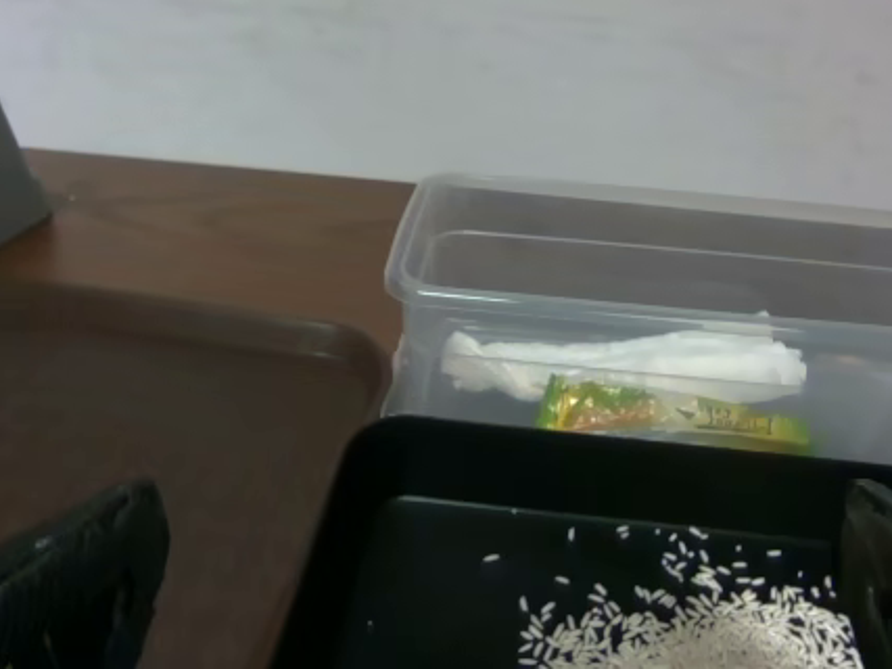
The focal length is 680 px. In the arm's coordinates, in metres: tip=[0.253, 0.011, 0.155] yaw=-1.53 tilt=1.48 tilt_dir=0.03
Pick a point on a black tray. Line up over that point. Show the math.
Black tray: at (458, 492)
Spot straight below the gripper: below the picture
Error right in the picture ~ -0.009 m
Error up in the picture ~ 0.155 m
Picture right, in the arm's axes = (cos(yaw), sin(yaw)) = (cos(-1.53), sin(-1.53)) = (0.041, -0.999)
Picture up, in the arm's axes = (-sin(yaw), cos(yaw)) = (0.999, 0.041)
Move = error right * picture right + error up * picture up = -0.009 * (0.041, -0.999) + 0.155 * (0.999, 0.041) = (0.154, 0.015) m
Goal = tip + move = (0.253, 0.011) + (0.154, 0.015) = (0.407, 0.026) m
Length of the move = sqrt(0.154**2 + 0.015**2) = 0.155 m
Lined up before moving (within 0.02 m)? 0.155 >= 0.02, so no
